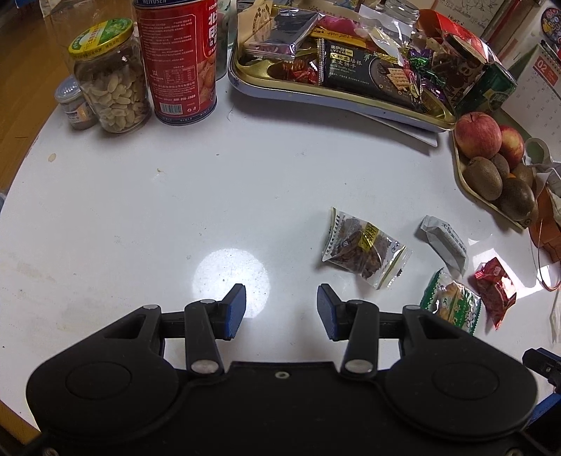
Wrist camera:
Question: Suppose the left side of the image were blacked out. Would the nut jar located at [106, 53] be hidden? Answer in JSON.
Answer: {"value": "yes"}

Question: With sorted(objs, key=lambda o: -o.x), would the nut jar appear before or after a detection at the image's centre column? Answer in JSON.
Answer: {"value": "after"}

